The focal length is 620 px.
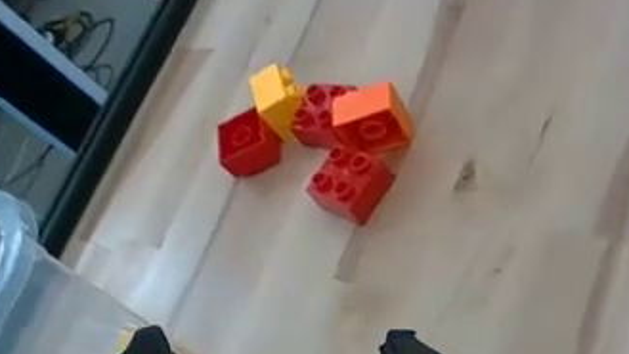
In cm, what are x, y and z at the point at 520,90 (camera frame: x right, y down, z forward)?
(10.0, -4.1, 33.1)

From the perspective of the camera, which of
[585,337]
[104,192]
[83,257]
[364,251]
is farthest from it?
[104,192]

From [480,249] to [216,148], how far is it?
0.644ft

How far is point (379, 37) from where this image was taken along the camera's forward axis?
1.310 ft

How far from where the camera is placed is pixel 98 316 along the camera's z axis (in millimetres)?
283

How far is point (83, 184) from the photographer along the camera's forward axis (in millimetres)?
456

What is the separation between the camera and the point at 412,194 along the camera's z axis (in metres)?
0.328

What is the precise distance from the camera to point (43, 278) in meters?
0.227

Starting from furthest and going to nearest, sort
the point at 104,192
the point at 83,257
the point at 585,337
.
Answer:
the point at 104,192 → the point at 83,257 → the point at 585,337

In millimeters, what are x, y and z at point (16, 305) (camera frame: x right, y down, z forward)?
(-108, 46, 208)

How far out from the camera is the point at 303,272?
334 mm

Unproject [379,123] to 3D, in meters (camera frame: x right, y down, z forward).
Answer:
(0.032, -0.027, 0.333)

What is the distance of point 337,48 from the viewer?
0.413 meters

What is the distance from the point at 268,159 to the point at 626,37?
7.43 inches

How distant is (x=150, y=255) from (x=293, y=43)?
174 millimetres

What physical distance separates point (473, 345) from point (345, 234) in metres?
0.091

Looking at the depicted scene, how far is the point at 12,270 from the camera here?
209 millimetres

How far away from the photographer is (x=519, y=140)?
316 millimetres

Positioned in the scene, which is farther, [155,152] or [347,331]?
[155,152]

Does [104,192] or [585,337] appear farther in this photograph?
[104,192]

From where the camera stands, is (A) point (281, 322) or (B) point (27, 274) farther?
(A) point (281, 322)

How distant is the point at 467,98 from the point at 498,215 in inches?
2.84

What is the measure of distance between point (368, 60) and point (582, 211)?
0.530ft
